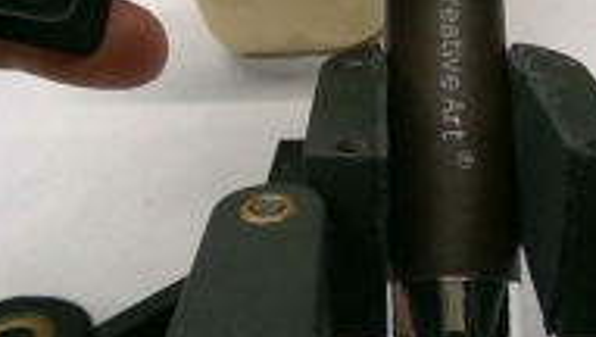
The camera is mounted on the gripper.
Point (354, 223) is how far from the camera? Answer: 7.9cm
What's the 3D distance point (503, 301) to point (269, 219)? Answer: 3.3cm
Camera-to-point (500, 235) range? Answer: 8.7cm
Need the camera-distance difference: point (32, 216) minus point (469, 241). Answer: 18.7cm
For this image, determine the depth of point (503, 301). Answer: 8.5cm
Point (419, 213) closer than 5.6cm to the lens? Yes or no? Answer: No
